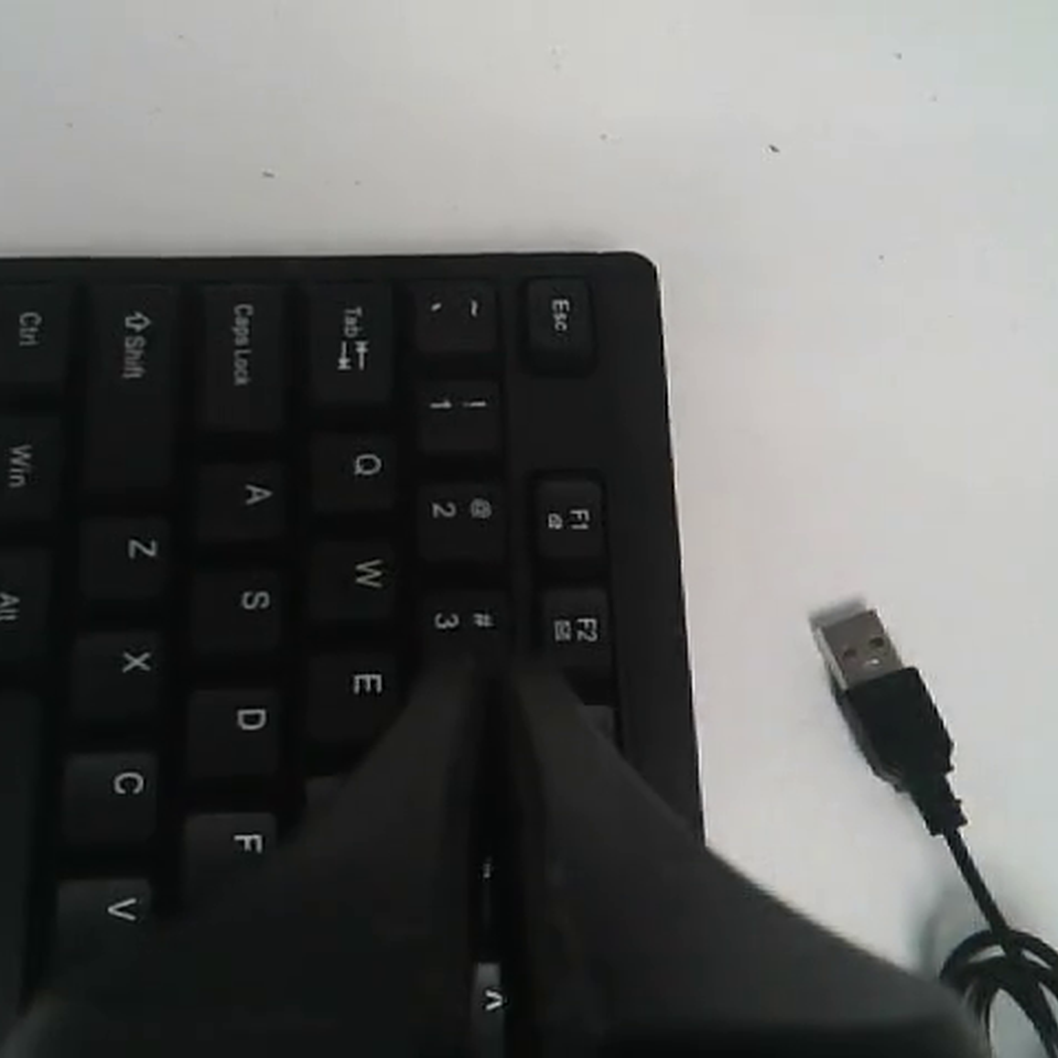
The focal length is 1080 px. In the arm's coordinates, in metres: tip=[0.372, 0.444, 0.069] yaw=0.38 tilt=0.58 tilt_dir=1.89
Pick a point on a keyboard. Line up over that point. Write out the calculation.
Keyboard: at (192, 501)
Where the gripper would land: (457, 765)
Gap right in the picture: about -0.047 m
Gap up in the picture: about 0.044 m
Picture right, in the arm's axes = (cos(yaw), sin(yaw)) = (cos(0.38), sin(0.38)) = (0.929, 0.371)
Picture up, in the arm's axes = (-sin(yaw), cos(yaw)) = (-0.371, 0.929)
Move = gap right * picture right + gap up * picture up = -0.047 * (0.929, 0.371) + 0.044 * (-0.371, 0.929) = (-0.060, 0.023) m
New position = tip + move = (0.372, 0.444) + (-0.060, 0.023) = (0.312, 0.467) m
Length of the move = sqrt((-0.060)^2 + 0.023^2) = 0.064 m
Already lined up (within 0.02 m)? 0.064 >= 0.02, so no
